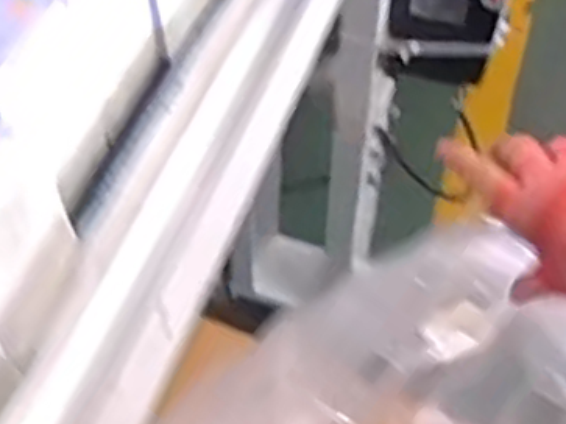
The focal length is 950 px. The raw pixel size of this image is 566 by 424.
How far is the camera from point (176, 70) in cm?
47.8

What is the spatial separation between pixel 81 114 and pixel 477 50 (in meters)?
0.552

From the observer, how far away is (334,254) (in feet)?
3.808

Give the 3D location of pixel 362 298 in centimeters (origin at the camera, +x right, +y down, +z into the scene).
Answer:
(4.3, 4.7, 52.2)

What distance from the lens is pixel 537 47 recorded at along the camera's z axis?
5.644 ft

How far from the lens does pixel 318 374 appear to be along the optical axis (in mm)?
522

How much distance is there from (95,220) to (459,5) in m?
0.518

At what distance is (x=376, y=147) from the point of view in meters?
1.012

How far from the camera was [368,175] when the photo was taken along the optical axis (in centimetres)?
105.5

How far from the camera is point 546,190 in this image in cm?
48.4

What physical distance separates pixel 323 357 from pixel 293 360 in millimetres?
17

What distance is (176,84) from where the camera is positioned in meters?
0.470

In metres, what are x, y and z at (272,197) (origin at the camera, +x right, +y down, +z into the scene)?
(-0.015, -0.021, 1.300)

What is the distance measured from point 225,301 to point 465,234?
2.622 feet

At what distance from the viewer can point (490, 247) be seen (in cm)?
55.2

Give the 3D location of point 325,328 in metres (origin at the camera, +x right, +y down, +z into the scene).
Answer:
(0.023, 0.062, 0.520)

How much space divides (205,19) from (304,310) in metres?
0.165
